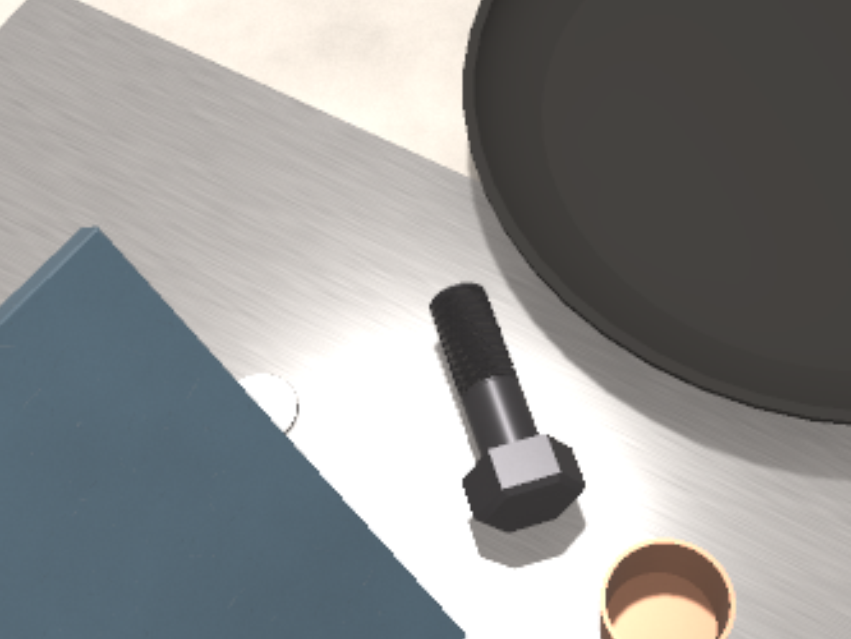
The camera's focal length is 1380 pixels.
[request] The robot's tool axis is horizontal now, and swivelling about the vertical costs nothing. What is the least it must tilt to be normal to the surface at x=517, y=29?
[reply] Roughly 62 degrees
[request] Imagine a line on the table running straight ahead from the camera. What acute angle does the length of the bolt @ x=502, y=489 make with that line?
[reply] Roughly 12 degrees
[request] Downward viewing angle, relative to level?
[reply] Roughly 58 degrees
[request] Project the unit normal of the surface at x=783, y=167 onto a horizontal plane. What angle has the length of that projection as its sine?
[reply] Roughly 0 degrees
